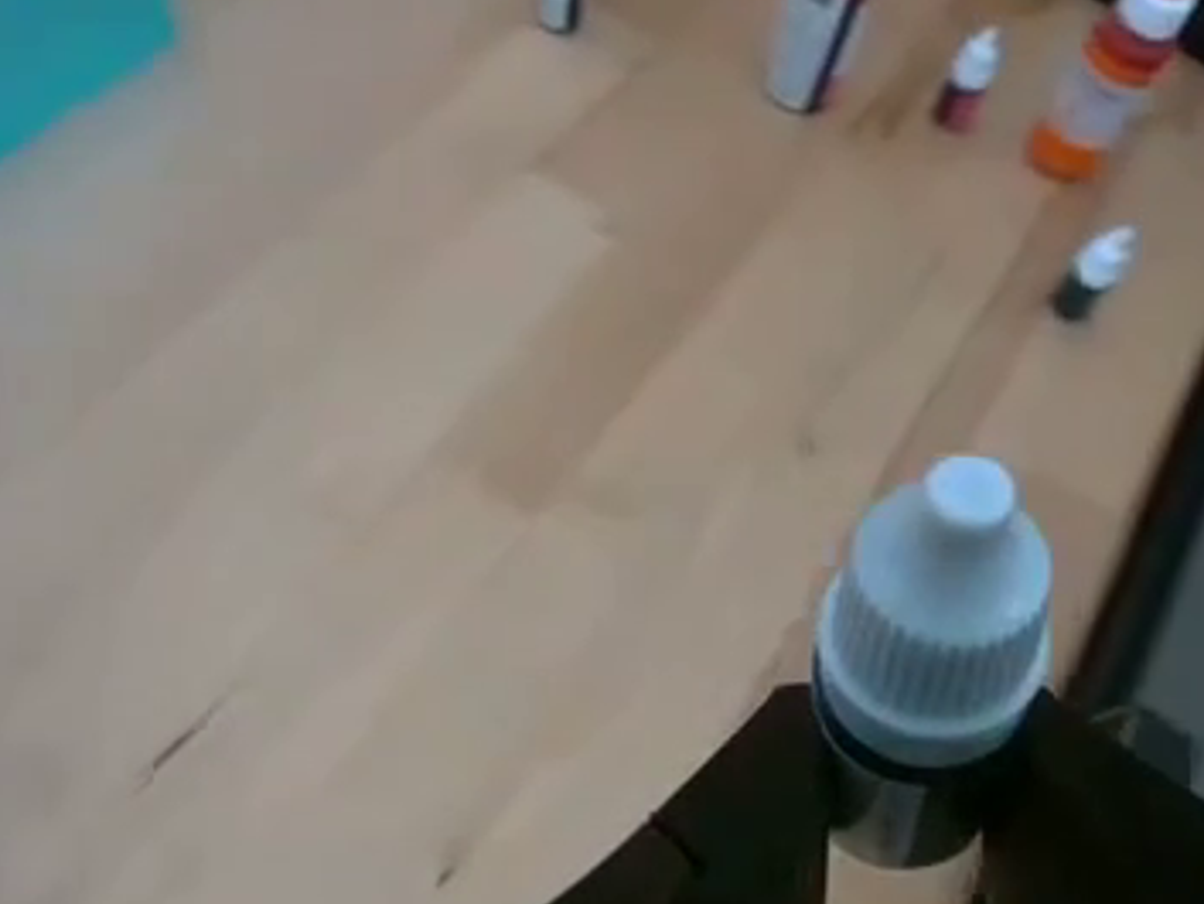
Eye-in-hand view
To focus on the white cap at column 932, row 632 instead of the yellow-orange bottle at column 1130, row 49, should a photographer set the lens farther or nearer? Nearer
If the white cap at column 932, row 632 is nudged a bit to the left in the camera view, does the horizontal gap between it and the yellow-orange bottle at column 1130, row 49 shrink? No
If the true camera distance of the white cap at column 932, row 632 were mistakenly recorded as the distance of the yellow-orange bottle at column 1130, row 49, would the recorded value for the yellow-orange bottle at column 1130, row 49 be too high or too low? Too low
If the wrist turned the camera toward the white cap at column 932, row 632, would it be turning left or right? Right
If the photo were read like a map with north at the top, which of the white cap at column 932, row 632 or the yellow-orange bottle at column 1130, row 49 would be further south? The white cap
